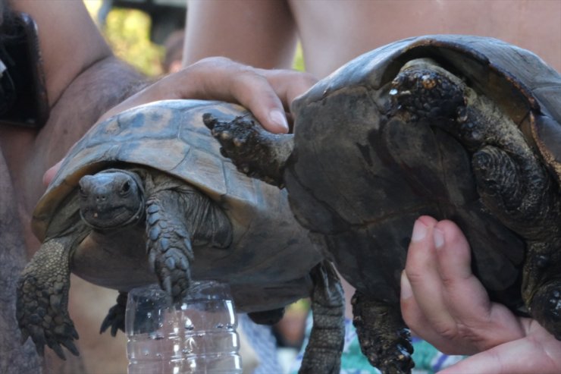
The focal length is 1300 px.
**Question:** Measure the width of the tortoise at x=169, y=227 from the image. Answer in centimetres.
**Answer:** 14.6 centimetres

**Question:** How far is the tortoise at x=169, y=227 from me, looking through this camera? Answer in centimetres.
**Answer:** 75.3 centimetres

